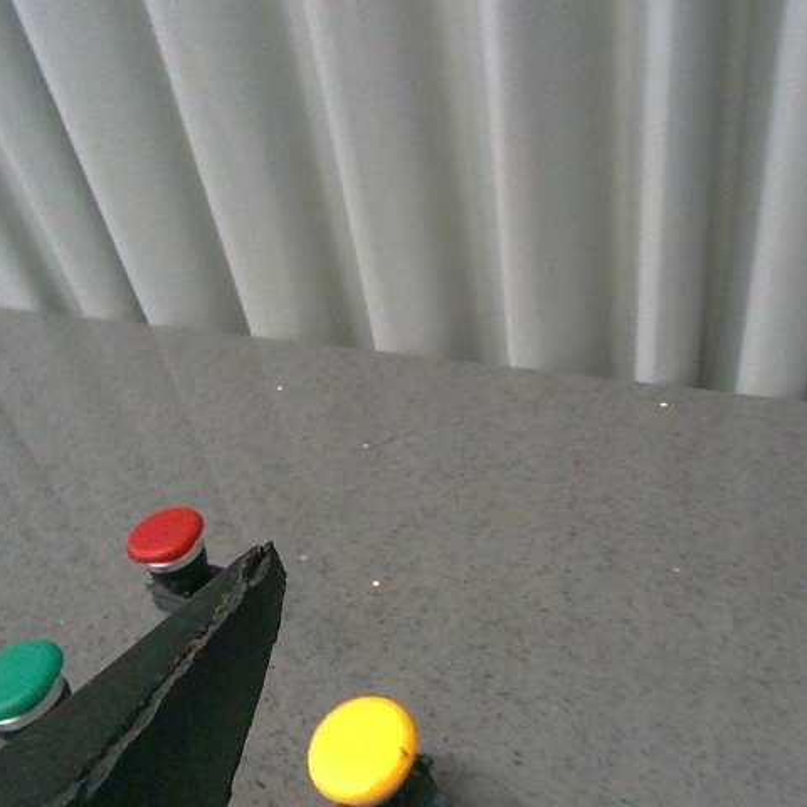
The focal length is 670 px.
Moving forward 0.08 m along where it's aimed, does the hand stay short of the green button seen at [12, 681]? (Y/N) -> Y
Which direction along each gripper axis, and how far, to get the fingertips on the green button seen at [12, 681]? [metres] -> left 0.203, down 0.167, forward 0.107
